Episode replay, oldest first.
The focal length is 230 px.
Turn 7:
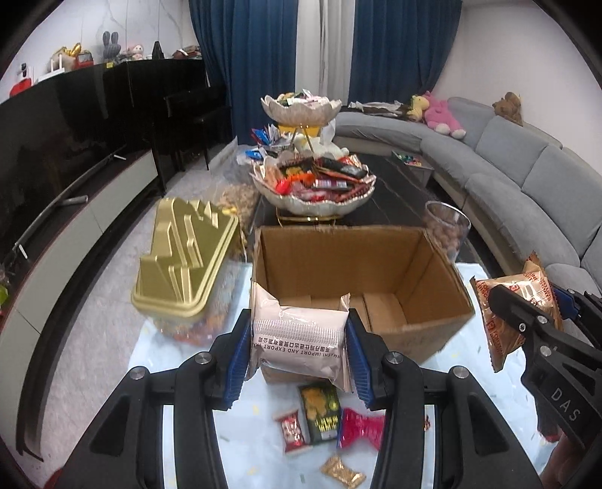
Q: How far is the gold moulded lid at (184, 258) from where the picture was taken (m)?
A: 0.269 meters.
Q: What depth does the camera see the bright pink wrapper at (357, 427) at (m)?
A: 0.212 meters.
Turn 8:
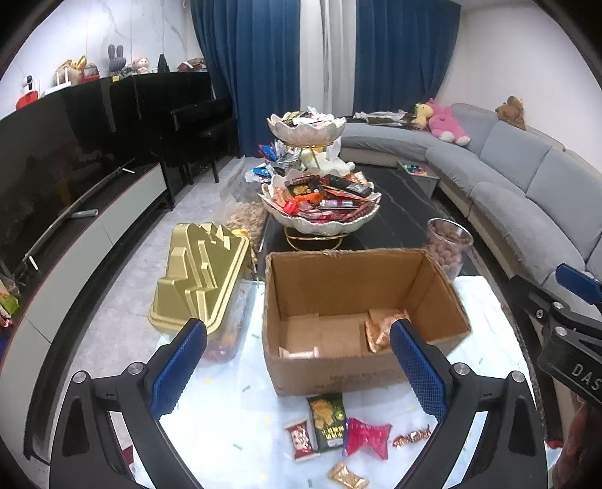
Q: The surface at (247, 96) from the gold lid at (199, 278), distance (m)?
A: 2.466 meters.
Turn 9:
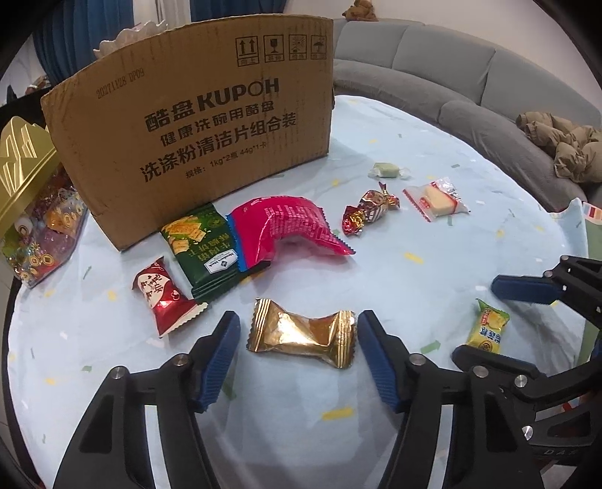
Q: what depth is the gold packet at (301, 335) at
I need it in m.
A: 0.111 meters.
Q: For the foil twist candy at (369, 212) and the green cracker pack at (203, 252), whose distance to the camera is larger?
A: The foil twist candy.
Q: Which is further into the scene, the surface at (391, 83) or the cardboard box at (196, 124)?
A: The surface at (391, 83).
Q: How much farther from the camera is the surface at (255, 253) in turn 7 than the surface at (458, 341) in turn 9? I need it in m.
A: 0.144 meters.
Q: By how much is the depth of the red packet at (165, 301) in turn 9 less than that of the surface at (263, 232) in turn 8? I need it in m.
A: 0.484 meters.
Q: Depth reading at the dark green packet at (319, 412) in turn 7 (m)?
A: 0.243 meters.
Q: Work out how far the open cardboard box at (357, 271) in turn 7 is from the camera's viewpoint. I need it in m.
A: 0.338 meters.
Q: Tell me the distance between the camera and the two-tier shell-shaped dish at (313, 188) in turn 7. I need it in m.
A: 0.458 meters.
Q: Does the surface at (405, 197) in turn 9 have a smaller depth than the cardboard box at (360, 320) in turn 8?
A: Yes.
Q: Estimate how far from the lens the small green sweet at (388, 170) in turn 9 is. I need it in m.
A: 0.205 meters.
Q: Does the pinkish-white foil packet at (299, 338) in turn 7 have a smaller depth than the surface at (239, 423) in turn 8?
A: Yes.
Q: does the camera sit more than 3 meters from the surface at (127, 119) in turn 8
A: No.
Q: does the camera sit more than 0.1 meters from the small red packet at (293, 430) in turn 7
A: Yes.
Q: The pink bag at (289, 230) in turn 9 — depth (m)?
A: 0.132 meters.
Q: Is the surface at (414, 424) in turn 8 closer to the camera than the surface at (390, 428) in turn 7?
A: No.
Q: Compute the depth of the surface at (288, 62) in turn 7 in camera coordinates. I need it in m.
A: 1.718 meters.
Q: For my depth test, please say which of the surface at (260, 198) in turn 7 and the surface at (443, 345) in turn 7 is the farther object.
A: The surface at (260, 198) in turn 7.
